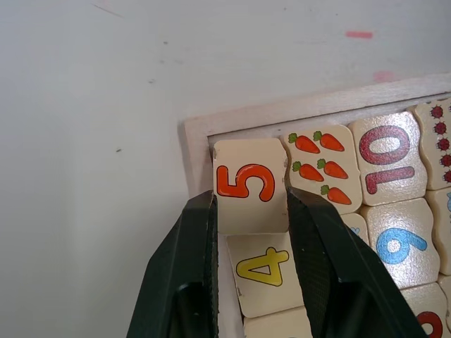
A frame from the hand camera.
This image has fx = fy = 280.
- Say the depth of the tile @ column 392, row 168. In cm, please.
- 11.0 cm
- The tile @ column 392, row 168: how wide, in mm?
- 25 mm
